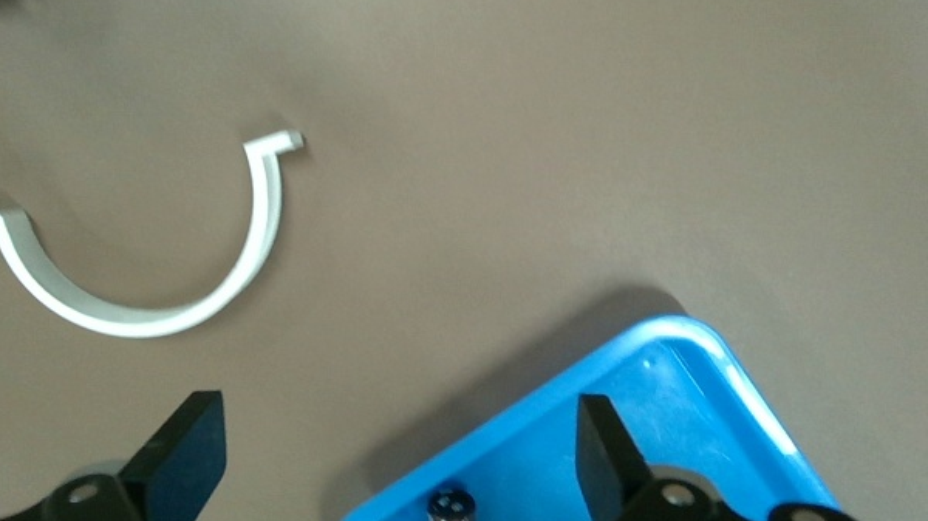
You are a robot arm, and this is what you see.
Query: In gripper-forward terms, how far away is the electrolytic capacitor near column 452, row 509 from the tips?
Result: The electrolytic capacitor near column 452, row 509 is 17.5 cm ahead.
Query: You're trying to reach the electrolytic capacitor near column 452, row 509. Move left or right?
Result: Confirmed: right.
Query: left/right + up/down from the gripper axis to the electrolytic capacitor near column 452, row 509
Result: It's 1.8 cm right and 13.6 cm down.
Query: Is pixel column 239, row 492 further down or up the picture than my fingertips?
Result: In the picture, pixel column 239, row 492 appears further down.
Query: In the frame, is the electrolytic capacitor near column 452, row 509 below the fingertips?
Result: Yes.
